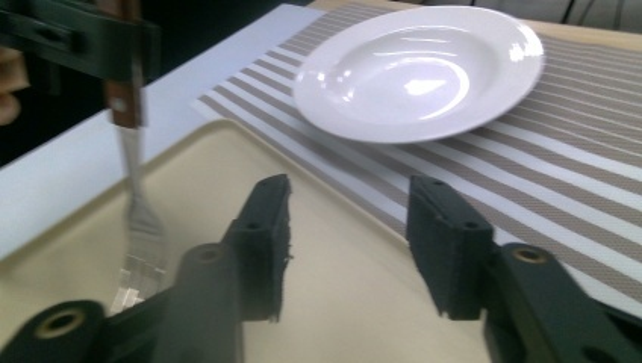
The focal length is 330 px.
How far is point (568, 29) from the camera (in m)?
0.348
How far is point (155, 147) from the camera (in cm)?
37.2
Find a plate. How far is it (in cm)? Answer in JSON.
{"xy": [424, 71], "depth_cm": 32.4}
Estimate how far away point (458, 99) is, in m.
0.284
